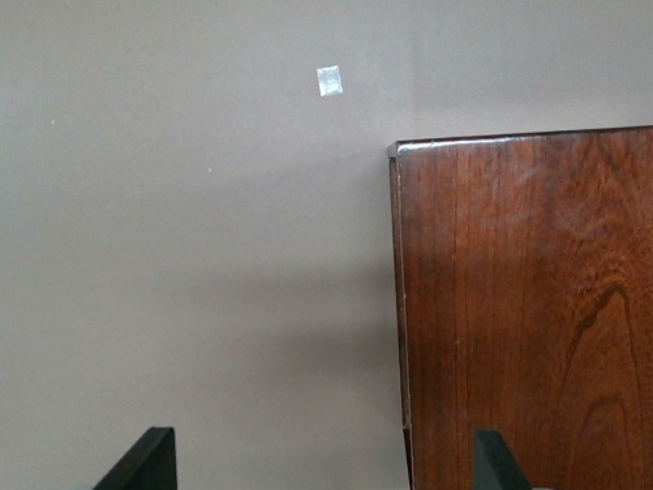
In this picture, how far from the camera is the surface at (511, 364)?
The z-distance from the camera to the surface at (511, 364) is 37.2 cm.
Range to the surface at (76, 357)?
The camera's distance to the surface at (76, 357) comes out to 62.7 cm.
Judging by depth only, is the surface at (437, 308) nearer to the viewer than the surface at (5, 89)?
yes
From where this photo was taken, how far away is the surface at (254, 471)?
The surface at (254, 471) has a depth from the camera of 63.5 cm.
